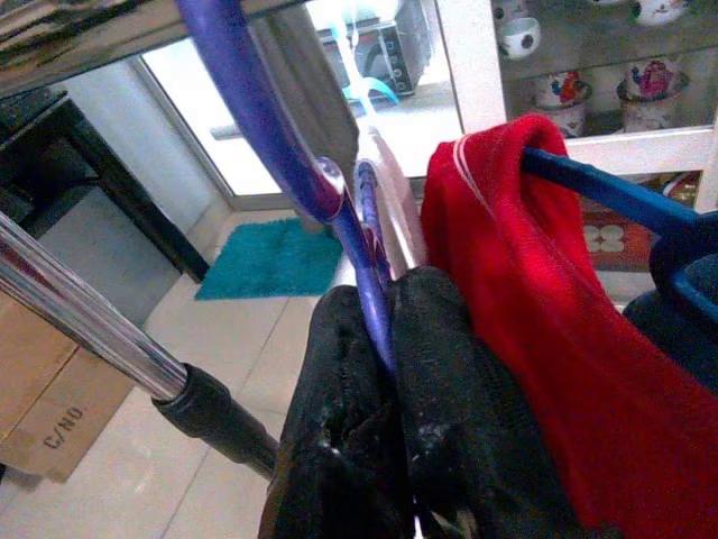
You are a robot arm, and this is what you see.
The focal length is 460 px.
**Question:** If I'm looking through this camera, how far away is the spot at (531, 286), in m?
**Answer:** About 0.106 metres from the camera.

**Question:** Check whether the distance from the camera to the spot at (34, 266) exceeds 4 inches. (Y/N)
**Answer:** Y.

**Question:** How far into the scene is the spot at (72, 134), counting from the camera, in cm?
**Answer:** I'd estimate 113.4 centimetres.

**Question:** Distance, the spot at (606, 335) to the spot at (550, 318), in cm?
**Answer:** About 1.2 centimetres apart.

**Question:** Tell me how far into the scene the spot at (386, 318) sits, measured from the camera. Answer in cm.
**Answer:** The camera is 7.5 centimetres from the spot at (386, 318).

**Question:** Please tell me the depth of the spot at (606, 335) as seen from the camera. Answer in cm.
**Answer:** Estimated at 9.2 centimetres.

